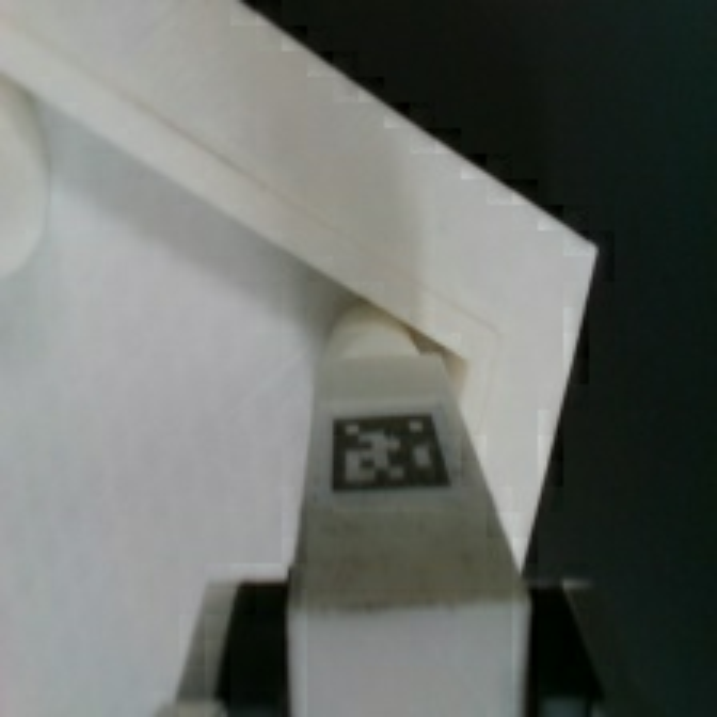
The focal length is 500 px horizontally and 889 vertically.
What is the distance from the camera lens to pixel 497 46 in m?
0.15

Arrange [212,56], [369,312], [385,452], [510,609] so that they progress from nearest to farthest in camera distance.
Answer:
[510,609] → [385,452] → [212,56] → [369,312]

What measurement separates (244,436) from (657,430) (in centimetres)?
13.8

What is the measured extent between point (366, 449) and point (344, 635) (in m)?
0.03

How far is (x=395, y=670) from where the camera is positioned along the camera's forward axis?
0.06 meters

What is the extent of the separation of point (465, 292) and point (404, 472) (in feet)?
0.19

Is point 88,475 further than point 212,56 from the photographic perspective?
Yes

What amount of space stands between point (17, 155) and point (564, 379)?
0.15 metres

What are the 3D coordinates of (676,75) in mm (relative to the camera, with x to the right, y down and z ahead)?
(97, -48, 157)

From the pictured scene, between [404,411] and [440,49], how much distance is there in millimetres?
81

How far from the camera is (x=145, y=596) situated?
164 millimetres

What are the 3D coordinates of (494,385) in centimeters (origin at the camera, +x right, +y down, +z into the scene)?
(3.5, 0.5, 13.6)

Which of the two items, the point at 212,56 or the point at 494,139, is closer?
the point at 212,56

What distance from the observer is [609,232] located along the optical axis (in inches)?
6.37

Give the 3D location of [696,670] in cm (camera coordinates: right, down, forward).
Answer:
(12.4, 6.7, 18.8)

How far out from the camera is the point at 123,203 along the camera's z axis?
0.15 metres

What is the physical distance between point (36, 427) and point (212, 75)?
8.8 cm

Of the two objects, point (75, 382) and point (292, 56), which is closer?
point (292, 56)

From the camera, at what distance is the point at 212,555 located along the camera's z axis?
16.4cm

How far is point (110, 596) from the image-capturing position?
163mm

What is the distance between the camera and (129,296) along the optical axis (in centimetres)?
15.1

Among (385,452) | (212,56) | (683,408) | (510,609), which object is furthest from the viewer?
(683,408)

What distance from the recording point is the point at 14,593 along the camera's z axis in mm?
160
